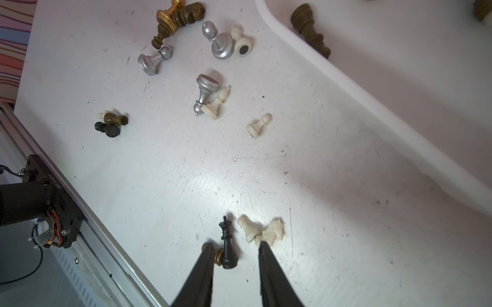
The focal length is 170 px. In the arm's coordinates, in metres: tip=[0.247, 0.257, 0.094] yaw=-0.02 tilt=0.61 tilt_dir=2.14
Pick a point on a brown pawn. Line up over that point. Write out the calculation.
Brown pawn: pixel (301, 17)
Going straight down, the gripper lands at: (269, 209)
Offset right in the image: about 0.032 m
Offset up in the image: about 0.165 m
Image right, in the arm's axes = (cos(yaw), sin(yaw)) = (cos(-0.02), sin(-0.02)) = (1.000, -0.020)
Image up, in the arm's axes = (-sin(yaw), cos(yaw)) = (0.020, 1.000)
Move = offset right * image right + offset up * image up = 0.032 * (1.000, -0.020) + 0.165 * (0.020, 1.000) = (0.035, 0.164) m
Goal = tip + move = (0.247, 0.257) + (0.035, 0.164) = (0.282, 0.421) m
Length of the move = sqrt(0.035^2 + 0.164^2) = 0.168 m
Lined up before moving (within 0.02 m)? 0.168 >= 0.02, so no
